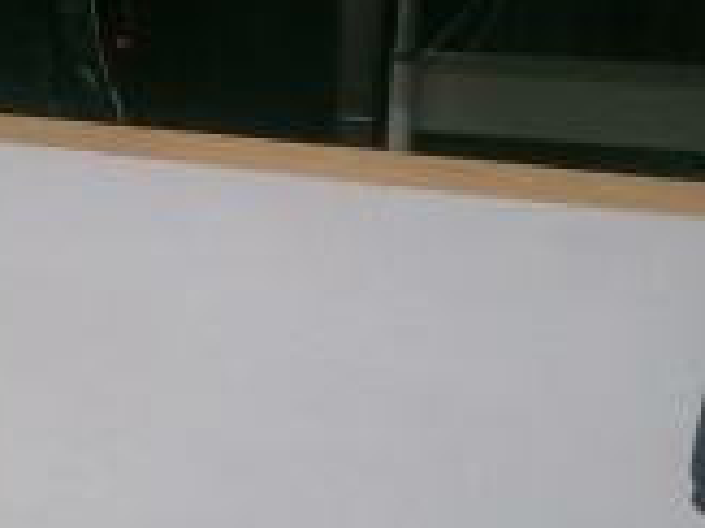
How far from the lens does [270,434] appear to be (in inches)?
11.21

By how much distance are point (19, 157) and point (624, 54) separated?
5.899 ft

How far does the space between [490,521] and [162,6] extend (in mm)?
2040

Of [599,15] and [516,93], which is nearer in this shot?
[516,93]

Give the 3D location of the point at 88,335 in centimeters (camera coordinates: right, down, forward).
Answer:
(-9.5, 2.6, 32.8)

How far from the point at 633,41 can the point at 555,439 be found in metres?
1.920

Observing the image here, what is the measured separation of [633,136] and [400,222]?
59.09 inches

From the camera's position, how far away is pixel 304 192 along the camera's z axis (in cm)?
45.8

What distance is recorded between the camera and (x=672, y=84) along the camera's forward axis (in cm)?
178.5

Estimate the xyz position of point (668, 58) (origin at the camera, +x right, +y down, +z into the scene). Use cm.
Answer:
(62.9, -42.2, 207.6)

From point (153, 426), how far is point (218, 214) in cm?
16.5

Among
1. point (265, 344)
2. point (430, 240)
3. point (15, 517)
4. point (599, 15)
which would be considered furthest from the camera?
point (599, 15)

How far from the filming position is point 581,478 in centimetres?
27.8

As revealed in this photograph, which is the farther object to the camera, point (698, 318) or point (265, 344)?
point (698, 318)

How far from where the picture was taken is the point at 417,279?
1.257ft

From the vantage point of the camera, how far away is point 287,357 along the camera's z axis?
0.324m

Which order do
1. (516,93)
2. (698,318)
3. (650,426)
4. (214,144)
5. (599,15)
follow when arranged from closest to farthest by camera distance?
1. (650,426)
2. (698,318)
3. (214,144)
4. (516,93)
5. (599,15)

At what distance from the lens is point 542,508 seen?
0.265 meters

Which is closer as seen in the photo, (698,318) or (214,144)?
(698,318)

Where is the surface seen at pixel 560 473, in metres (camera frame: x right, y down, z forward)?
(0.056, 0.059, 0.280)

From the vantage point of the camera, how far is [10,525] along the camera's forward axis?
238 millimetres

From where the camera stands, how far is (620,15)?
2059mm

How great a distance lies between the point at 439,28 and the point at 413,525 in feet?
6.366
